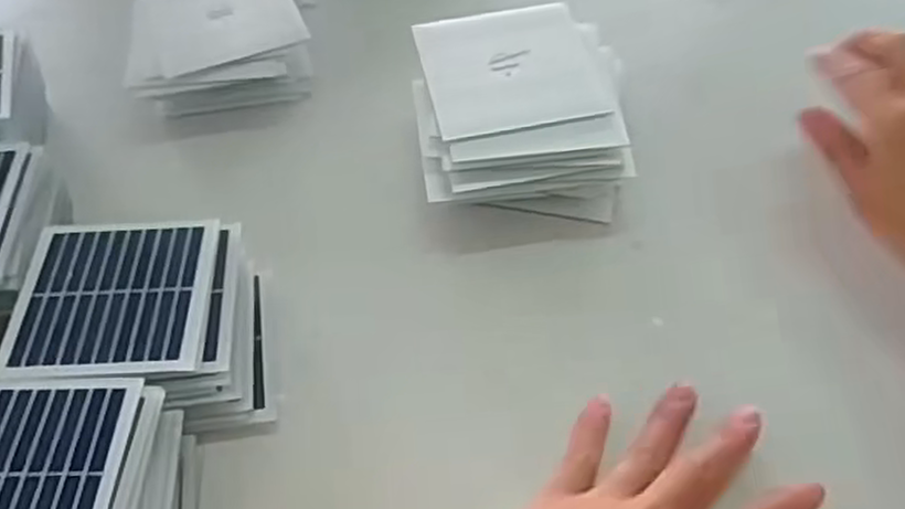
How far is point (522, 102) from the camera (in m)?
0.420
